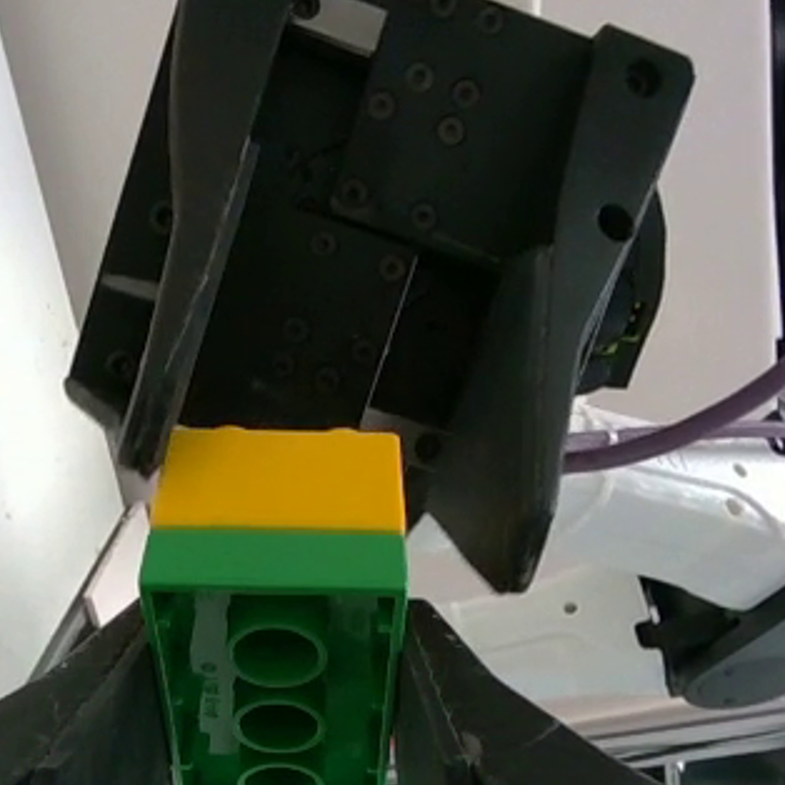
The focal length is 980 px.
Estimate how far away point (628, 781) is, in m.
0.079
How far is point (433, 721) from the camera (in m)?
0.099
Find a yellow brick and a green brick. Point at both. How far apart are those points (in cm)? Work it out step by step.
Yellow brick: at (226, 476), depth: about 13.0 cm
Green brick: at (276, 621), depth: about 12.4 cm
Difference across the image: about 2.0 cm
Depth difference = 13.0 - 12.4 = 0.6 cm
Straight-line distance = sqrt(difference across the image^2 + depth difference^2) = sqrt(2.0^2 + 0.6^2) = 2.1 cm
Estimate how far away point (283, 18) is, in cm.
17.3
